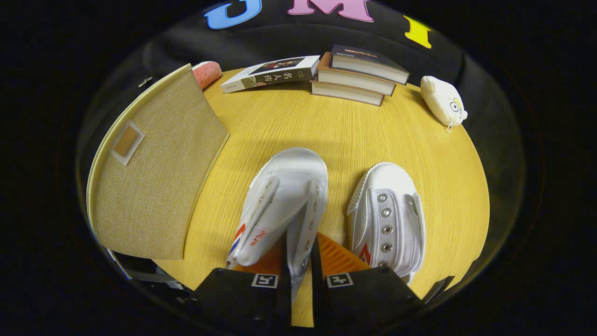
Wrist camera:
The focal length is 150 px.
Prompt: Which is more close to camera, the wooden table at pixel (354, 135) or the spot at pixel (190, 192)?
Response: The spot at pixel (190, 192)

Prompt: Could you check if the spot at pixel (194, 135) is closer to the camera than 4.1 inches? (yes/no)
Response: No

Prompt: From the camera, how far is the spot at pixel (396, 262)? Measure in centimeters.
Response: About 9.1 centimeters

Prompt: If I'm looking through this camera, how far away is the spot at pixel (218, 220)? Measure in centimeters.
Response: About 18.4 centimeters

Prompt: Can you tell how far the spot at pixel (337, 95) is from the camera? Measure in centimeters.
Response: About 29.7 centimeters

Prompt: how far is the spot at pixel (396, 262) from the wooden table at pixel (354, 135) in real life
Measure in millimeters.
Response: About 224 millimeters

